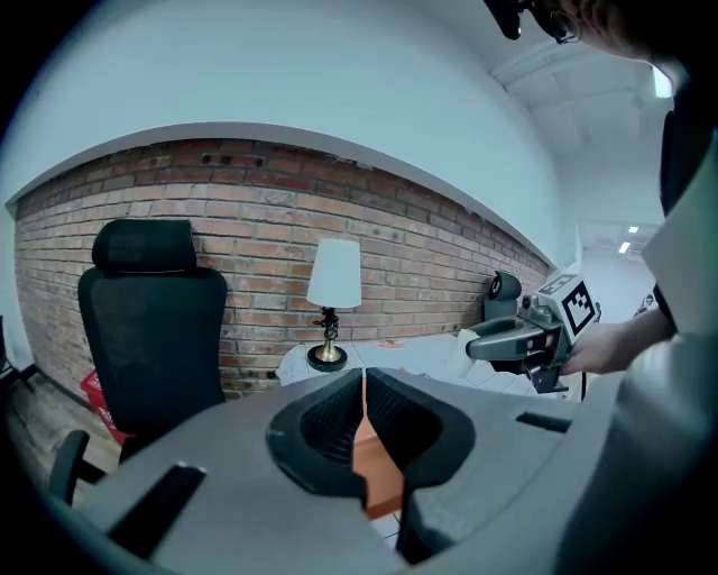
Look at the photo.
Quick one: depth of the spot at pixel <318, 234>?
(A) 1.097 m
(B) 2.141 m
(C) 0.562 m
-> (C)
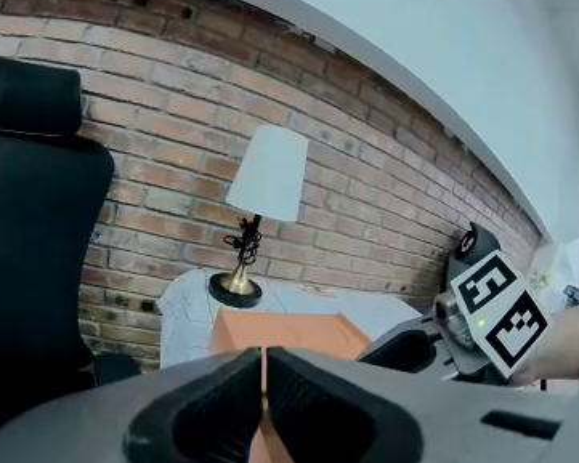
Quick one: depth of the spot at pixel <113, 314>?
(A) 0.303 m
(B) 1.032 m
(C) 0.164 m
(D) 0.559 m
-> (D)
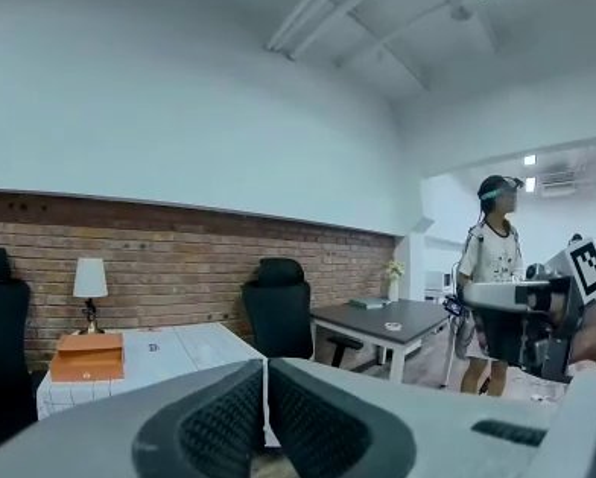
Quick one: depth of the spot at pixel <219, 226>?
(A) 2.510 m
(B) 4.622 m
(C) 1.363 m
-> (C)
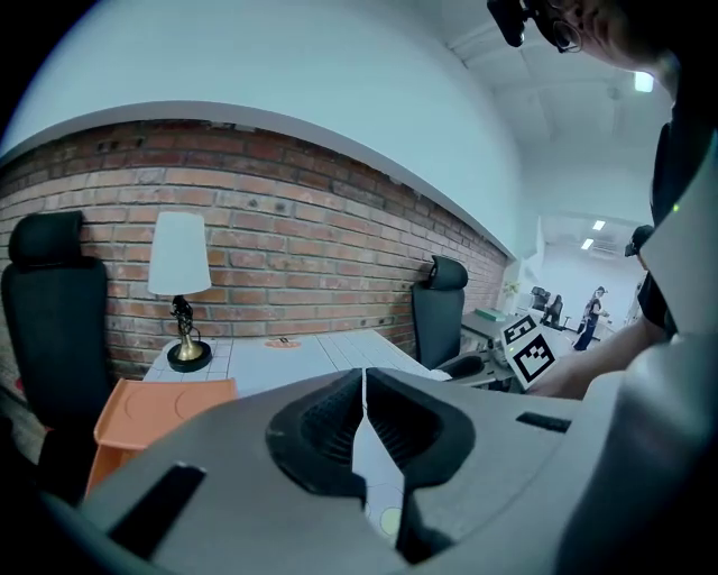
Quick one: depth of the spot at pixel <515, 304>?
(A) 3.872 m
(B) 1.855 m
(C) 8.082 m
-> (B)
